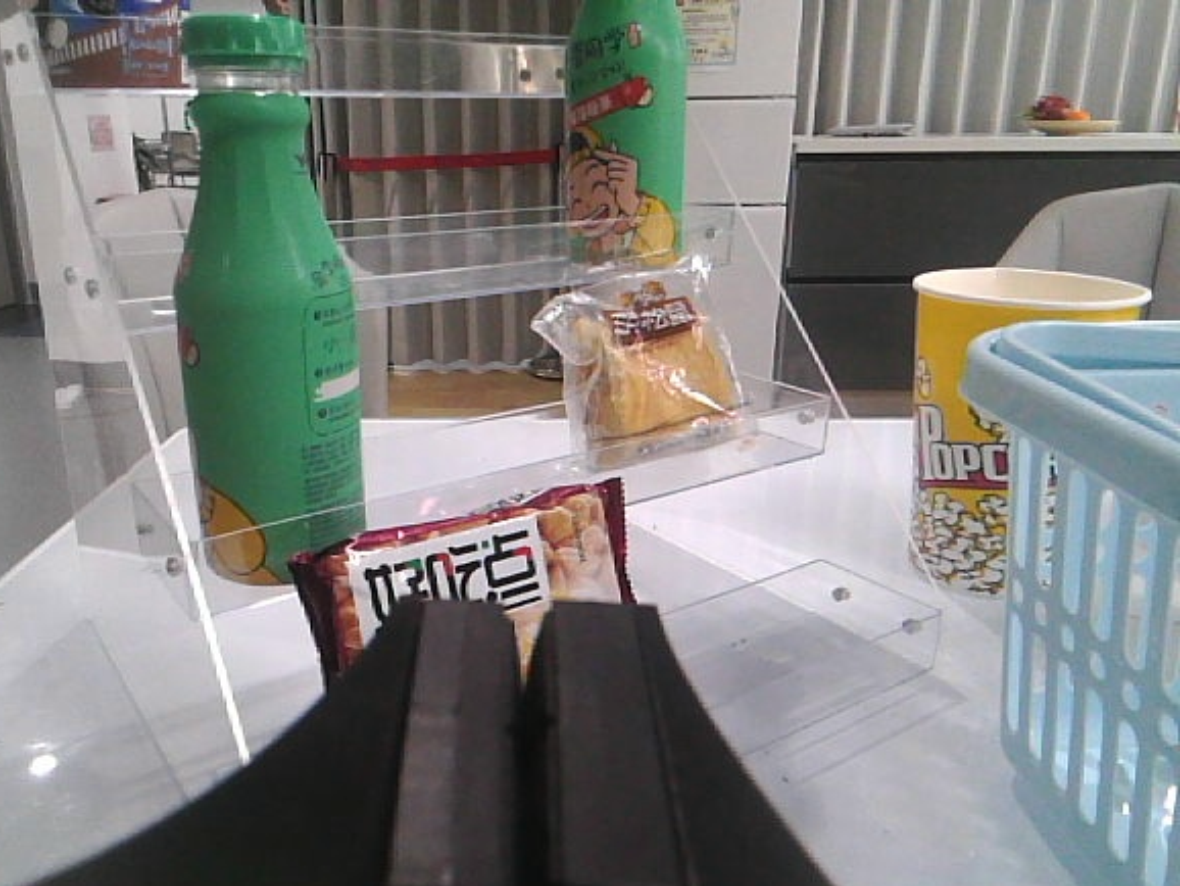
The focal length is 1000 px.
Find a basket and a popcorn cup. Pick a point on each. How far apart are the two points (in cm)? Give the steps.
Basket: at (1083, 397), depth ~ 32.3 cm
Popcorn cup: at (960, 448), depth ~ 58.4 cm
Gap across the image ~ 7.6 cm
Depth gap = 58.4 - 32.3 = 26.1 cm
Total distance = sqrt(gap across the image**2 + depth gap**2) = sqrt(7.6**2 + 26.1**2) = 27.2 cm
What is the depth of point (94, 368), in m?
0.474
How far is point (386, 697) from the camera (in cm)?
9.2
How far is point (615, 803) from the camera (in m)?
0.078
